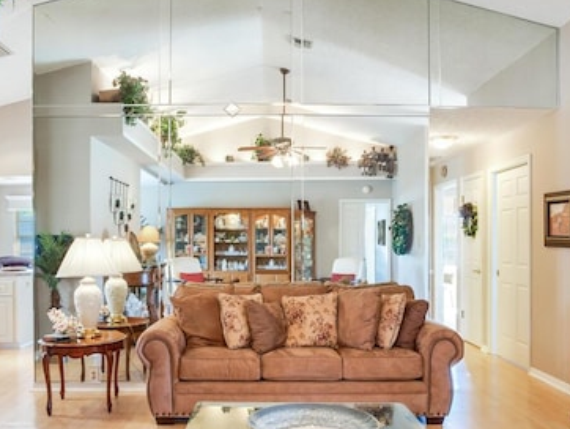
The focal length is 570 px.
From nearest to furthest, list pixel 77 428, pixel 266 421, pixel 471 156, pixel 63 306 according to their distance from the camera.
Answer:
pixel 266 421 < pixel 77 428 < pixel 63 306 < pixel 471 156

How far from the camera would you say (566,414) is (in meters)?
4.10

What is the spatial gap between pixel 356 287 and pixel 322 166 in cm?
128

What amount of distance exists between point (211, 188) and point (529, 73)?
2.96 m

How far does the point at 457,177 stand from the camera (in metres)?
7.23

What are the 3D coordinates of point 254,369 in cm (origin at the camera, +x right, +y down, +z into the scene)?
(-21, 104, 376)

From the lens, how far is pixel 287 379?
3772 millimetres

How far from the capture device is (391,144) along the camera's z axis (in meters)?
5.25

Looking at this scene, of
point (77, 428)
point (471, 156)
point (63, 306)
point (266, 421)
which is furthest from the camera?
point (471, 156)

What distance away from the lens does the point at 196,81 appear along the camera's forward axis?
16.6ft

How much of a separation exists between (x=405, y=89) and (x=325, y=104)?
0.72 meters

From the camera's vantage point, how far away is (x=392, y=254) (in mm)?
5237

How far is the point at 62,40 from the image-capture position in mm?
4830

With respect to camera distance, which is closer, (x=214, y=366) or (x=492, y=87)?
(x=214, y=366)

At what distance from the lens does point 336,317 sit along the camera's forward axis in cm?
411

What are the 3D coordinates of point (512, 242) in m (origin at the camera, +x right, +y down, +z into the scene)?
(2.29, 0.29, 5.85)

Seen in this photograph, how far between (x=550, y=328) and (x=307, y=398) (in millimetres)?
2503

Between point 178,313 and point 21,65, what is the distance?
3.13 m

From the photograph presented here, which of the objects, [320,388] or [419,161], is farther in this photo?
[419,161]

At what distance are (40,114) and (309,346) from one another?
117 inches

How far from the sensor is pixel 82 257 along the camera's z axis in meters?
4.09

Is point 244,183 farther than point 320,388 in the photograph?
Yes

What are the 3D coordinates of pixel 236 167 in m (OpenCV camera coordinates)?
(-0.45, -0.43, 5.31)
